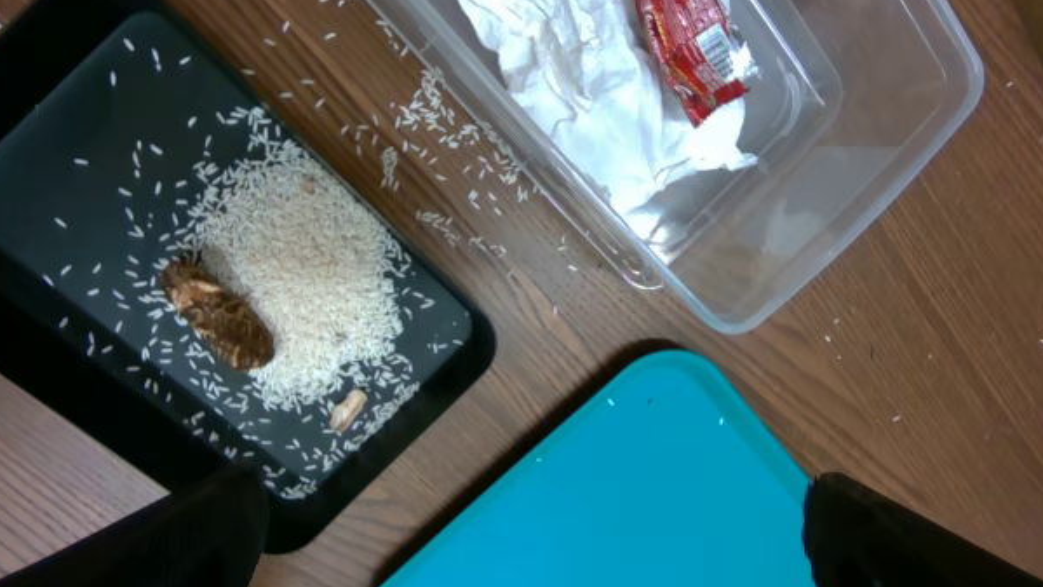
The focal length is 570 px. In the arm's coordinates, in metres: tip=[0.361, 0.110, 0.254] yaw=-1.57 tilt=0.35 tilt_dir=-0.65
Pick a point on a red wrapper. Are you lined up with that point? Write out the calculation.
Red wrapper: at (685, 20)
Where the gripper would land: (448, 278)
Error right in the image: about 0.130 m
Error up in the image: about 0.146 m
Image right, in the arm's axes = (cos(yaw), sin(yaw)) = (cos(-1.57), sin(-1.57)) = (0.001, -1.000)
Image up, in the arm's axes = (-sin(yaw), cos(yaw)) = (1.000, 0.001)
Move = error right * image right + error up * image up = 0.130 * (0.001, -1.000) + 0.146 * (1.000, 0.001) = (0.146, -0.130) m
New position = tip + move = (0.361, 0.110) + (0.146, -0.130) = (0.507, -0.020) m
Distance to move = sqrt(0.146^2 + (-0.130)^2) = 0.195 m
Lined up (within 0.02 m)? 0.195 >= 0.02, so no
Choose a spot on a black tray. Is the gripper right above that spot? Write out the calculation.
Black tray: at (61, 119)
Where the gripper would land: (448, 278)
Error right in the image: about -0.191 m
Error up in the image: about 0.086 m
Image right, in the arm's axes = (cos(yaw), sin(yaw)) = (cos(-1.57), sin(-1.57)) = (0.001, -1.000)
Image up, in the arm's axes = (-sin(yaw), cos(yaw)) = (1.000, 0.001)
Move = error right * image right + error up * image up = -0.191 * (0.001, -1.000) + 0.086 * (1.000, 0.001) = (0.086, 0.191) m
New position = tip + move = (0.361, 0.110) + (0.086, 0.191) = (0.447, 0.301) m
Distance to move = sqrt(0.086^2 + 0.191^2) = 0.209 m
Lined up (within 0.02 m)? 0.209 >= 0.02, so no
